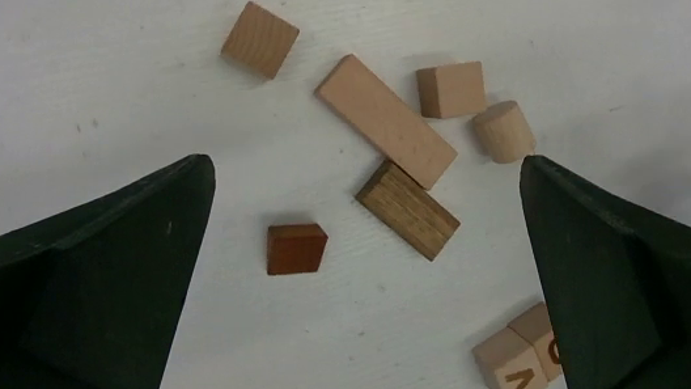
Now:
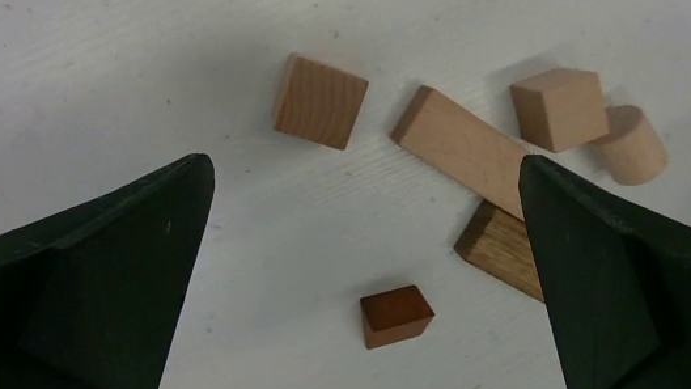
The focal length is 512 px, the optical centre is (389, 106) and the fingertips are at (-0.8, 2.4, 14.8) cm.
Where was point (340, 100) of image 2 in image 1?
[277, 38]
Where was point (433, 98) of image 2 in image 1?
[354, 65]
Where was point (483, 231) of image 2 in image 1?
[379, 180]
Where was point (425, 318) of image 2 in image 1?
[323, 256]
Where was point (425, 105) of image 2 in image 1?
[347, 69]
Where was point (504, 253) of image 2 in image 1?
[395, 203]
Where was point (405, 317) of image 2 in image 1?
[305, 251]
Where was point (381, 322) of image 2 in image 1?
[283, 252]
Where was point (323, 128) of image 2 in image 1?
[259, 56]
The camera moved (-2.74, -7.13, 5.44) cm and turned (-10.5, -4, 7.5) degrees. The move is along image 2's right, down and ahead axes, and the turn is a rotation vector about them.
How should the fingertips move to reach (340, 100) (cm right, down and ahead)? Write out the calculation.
Match in image 1: (277, 38)
Lens distortion: small
With the camera's turn undone = (277, 38) rotated by (10.5, 4, -7.5) degrees = (296, -46)
Disparity in y = -46 - 100 = -146 px
Pixels from centre = -46 - 106 = -152 px
Depth = (focal length · move down - pixels from centre · move ahead) / disparity = (512 · (-7.13) - (-152) · 5.44) / (-146) = (-3650.56 - (-826.88)) / (-146) = -2823.68 / (-146) = 19.3 cm
Right of the camera = (x - centre x) · depth / focal length = (340 - 389) · 19.3 / 512 = -1.8 cm
Down from the camera = (y - centre y) · depth / focal length = (100 - 106) · 19.3 / 512 = -0.2 cm
Offset = (right, down, depth) - fingertips = (-1.8, -0.2, 19.3) - (-0.8, 2.4, 14.8) = (-1.0, -2.6, 4.5) cm
Would closing now pinch that exact spot? no
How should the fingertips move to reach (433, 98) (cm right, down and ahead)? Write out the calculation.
Match in image 1: (354, 65)
Lens distortion: small
With the camera's turn undone = (354, 65) rotated by (10.5, 4, -7.5) degrees = (378, -29)
Disparity in y = -29 - 98 = -127 px
Pixels from centre = -29 - 106 = -135 px
Depth = (focal length · move down - pixels from centre · move ahead) / disparity = (512 · (-7.13) - (-135) · 5.44) / (-127) = (-3650.56 - (-734.4)) / (-127) = -2916.16 / (-127) = 23.0 cm
Right of the camera = (x - centre x) · depth / focal length = (433 - 389) · 23.0 / 512 = 2.0 cm
Down from the camera = (y - centre y) · depth / focal length = (98 - 106) · 23.0 / 512 = -0.4 cm
Offset = (right, down, depth) - fingertips = (2.0, -0.4, 23.0) - (-0.8, 2.4, 14.8) = (2.8, -2.8, 8.2) cm
Would closing now pinch that exact spot? no
